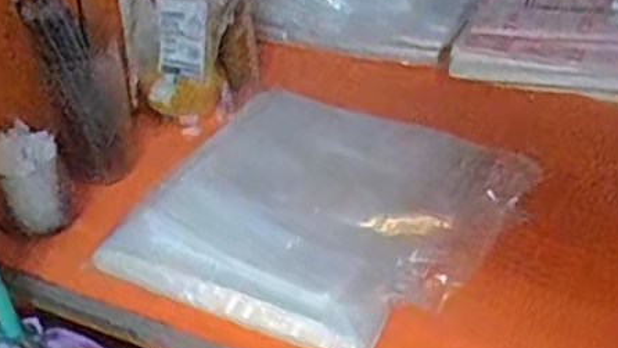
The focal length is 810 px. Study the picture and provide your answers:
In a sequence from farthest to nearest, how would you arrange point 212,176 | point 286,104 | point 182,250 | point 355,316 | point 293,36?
1. point 293,36
2. point 286,104
3. point 212,176
4. point 182,250
5. point 355,316

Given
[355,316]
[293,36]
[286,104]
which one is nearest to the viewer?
[355,316]

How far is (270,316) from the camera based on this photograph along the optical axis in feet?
2.263

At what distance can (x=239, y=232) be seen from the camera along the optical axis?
0.764m

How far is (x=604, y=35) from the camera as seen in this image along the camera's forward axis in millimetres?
915

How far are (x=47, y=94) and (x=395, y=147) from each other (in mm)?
364

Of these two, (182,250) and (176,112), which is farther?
(176,112)

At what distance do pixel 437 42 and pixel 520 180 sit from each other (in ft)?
0.983

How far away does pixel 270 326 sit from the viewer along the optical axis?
2.267 ft

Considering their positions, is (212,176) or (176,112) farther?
(176,112)

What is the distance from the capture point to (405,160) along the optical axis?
809 millimetres

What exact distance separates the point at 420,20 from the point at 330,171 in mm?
285

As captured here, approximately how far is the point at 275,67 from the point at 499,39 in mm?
305

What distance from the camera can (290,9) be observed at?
43.61 inches

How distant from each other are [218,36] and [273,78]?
19.5 cm

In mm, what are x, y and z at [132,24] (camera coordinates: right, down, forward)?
(-206, -174, 950)

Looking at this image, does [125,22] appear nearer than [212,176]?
No

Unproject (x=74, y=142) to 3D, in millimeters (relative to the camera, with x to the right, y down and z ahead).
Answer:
(-253, -34, 870)

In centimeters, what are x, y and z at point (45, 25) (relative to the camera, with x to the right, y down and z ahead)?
(-25.7, -14.4, 79.2)

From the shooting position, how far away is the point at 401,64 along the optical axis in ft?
3.410

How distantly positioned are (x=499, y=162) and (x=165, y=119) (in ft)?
1.292

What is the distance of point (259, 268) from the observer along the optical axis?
722 millimetres

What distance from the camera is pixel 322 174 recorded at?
84.2cm
